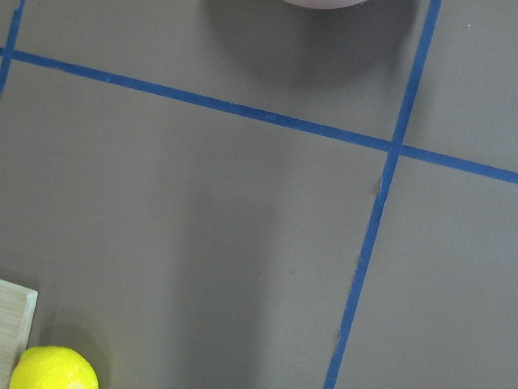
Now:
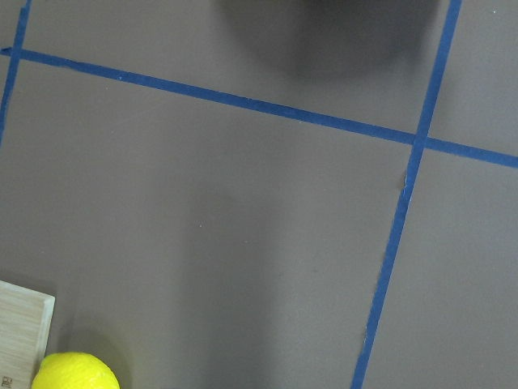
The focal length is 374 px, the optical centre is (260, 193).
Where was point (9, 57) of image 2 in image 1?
[1, 57]
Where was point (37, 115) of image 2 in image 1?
[26, 114]
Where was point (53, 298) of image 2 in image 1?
[35, 293]
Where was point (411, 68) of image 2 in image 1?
[388, 78]
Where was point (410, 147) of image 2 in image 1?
[386, 153]
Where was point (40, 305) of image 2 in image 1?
[22, 299]
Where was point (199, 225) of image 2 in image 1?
[180, 225]
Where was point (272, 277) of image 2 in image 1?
[250, 277]
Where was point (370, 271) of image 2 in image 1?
[345, 274]
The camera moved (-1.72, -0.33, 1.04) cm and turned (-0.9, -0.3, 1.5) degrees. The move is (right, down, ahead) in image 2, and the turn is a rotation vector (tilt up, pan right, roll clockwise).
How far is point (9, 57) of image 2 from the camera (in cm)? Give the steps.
In image 1: (1, 57)
Lens distortion: small
With the camera's turn undone = (1, 57) rotated by (0.9, 0.3, -1.5) degrees = (-1, 58)
Parallax in x = -1 - 9 = -10 px
Pixels from centre = -1 - 260 = -261 px
Depth = (focal length * move right - pixels from centre * move ahead) / parallax = (374 * (-1.72) - (-261) * 1.04) / (-10) = (-643.28 - (-271.44)) / (-10) = -371.84 / (-10) = 37.2 cm
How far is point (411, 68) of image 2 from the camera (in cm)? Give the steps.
In image 1: (388, 78)
Lens distortion: small
With the camera's turn undone = (388, 78) rotated by (0.9, 0.3, -1.5) degrees = (388, 68)
Parallax in x = 388 - 411 = -23 px
Pixels from centre = 388 - 260 = 128 px
Depth = (focal length * move right - pixels from centre * move ahead) / parallax = (374 * (-1.72) - 128 * 1.04) / (-23) = (-643.28 - 133.12) / (-23) = -776.4 / (-23) = 33.8 cm
